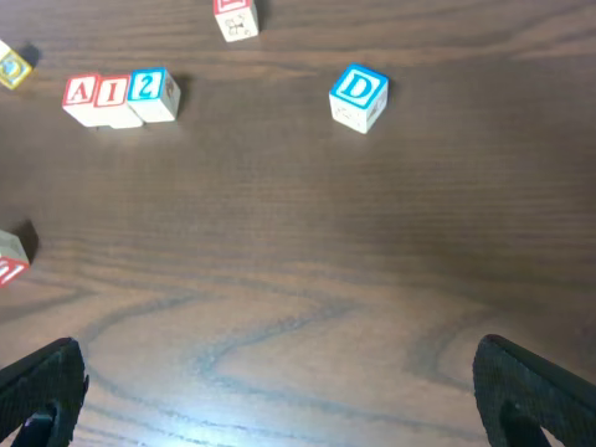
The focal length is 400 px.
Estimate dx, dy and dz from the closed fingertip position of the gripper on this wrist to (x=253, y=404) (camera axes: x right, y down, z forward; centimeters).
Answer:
(-2.2, 7.9, 15.6)

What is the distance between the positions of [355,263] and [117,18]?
1.089 feet

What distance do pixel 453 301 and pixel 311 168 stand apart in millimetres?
130

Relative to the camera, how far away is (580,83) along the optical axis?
0.931ft

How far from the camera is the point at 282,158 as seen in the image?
302mm

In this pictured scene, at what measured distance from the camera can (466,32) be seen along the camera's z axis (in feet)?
1.02

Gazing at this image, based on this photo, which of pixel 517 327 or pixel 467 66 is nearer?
pixel 517 327

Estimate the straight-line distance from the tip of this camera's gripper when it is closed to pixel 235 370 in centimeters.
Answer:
17.9

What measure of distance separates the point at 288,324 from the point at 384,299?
0.06m

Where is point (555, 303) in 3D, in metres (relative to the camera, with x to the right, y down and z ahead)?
(0.150, 0.047, 0.244)

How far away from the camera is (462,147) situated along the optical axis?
0.929ft

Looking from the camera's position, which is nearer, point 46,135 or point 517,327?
point 517,327

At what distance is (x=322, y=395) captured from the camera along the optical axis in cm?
24.7

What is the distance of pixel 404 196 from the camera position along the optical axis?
27.8cm

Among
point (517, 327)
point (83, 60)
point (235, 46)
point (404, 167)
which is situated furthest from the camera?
point (83, 60)

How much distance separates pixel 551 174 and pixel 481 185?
4.3 cm

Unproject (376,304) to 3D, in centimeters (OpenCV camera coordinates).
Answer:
(4.9, 5.1, 25.9)

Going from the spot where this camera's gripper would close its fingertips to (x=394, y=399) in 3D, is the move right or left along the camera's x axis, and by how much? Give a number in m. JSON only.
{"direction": "right", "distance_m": 0.062}

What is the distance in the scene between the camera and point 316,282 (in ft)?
0.88

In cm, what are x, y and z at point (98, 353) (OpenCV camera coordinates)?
(-14.1, 9.2, 27.7)

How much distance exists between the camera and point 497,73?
0.30m

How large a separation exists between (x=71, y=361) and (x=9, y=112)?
0.38 metres

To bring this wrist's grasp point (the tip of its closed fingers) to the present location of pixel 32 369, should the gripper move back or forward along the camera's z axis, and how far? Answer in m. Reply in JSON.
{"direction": "back", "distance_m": 0.019}

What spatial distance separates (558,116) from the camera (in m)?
0.28

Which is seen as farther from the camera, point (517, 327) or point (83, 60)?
point (83, 60)

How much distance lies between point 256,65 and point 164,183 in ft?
0.41

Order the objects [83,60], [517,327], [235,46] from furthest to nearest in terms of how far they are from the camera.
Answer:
[83,60] > [235,46] > [517,327]
